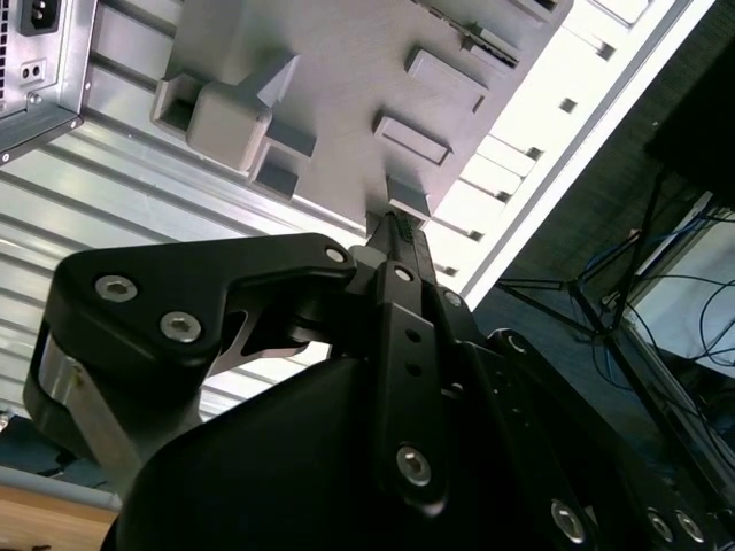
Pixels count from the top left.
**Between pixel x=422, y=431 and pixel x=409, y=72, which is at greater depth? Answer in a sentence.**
Pixel x=409, y=72 sits farther back.

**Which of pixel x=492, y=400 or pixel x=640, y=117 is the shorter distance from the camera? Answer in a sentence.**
That would be pixel x=492, y=400.

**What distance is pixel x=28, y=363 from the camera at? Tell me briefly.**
0.453 metres from the camera.

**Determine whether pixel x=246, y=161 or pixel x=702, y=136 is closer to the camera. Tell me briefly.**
Closer: pixel x=246, y=161

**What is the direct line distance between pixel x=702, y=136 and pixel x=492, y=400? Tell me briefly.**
Looks like 1.233 metres.

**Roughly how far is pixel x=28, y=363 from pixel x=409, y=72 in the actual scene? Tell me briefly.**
About 0.459 metres.

